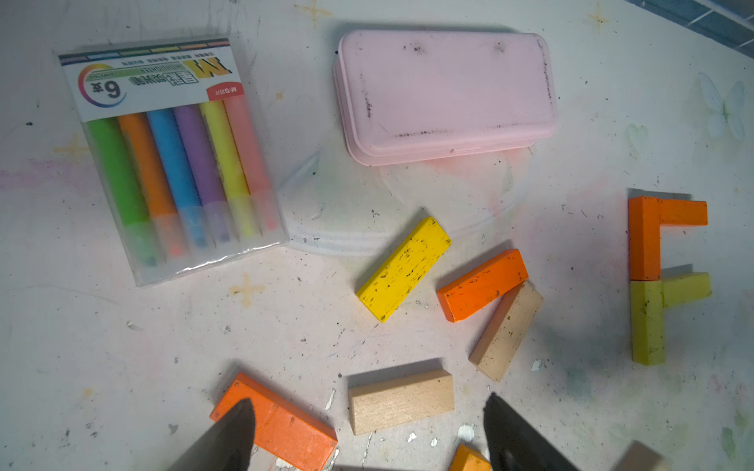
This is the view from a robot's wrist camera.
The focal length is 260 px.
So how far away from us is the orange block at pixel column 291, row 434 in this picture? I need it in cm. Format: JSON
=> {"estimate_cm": 19}
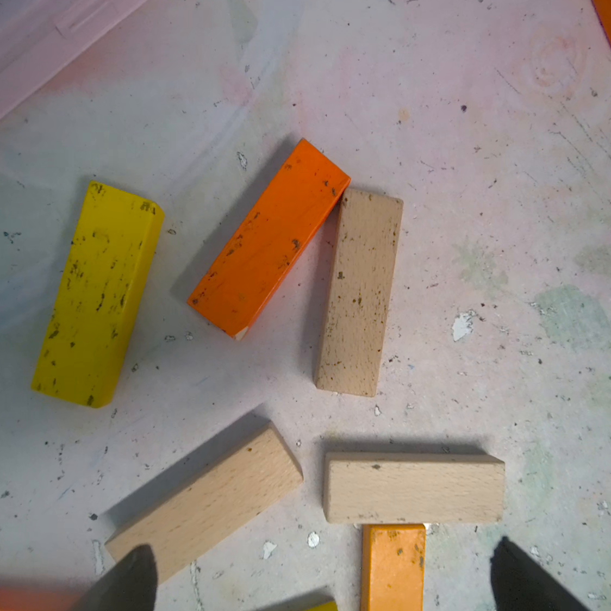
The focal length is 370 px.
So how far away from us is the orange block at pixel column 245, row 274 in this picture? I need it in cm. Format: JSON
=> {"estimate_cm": 17}
